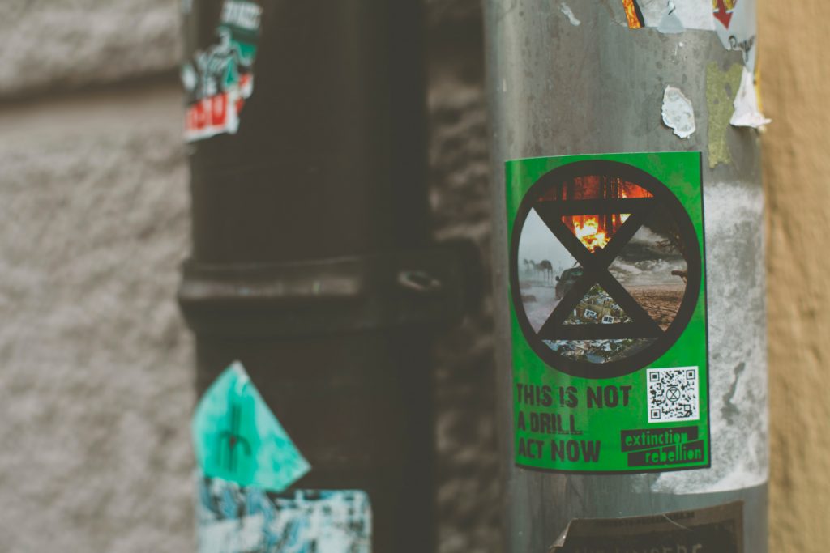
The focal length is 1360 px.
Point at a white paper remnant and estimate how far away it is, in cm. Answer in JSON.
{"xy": [748, 104], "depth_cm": 58.0}
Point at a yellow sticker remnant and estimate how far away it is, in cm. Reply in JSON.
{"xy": [720, 108], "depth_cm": 57.0}
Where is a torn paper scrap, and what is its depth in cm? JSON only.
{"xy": [244, 436], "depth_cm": 65.4}
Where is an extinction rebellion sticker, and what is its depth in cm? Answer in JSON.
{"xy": [608, 313], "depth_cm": 55.8}
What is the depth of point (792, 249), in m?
0.669
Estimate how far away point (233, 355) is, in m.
0.659
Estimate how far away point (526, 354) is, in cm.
58.0
